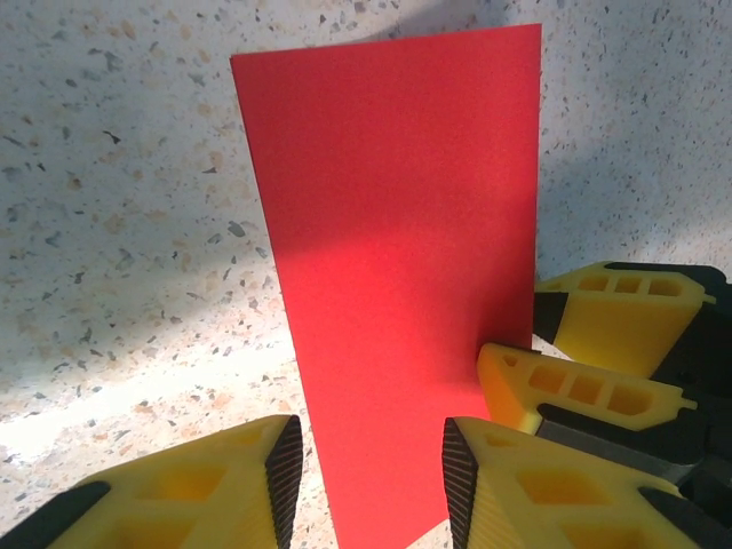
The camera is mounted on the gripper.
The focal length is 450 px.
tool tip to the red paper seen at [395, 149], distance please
The fingertips are 8.2 cm from the red paper seen at [395, 149].
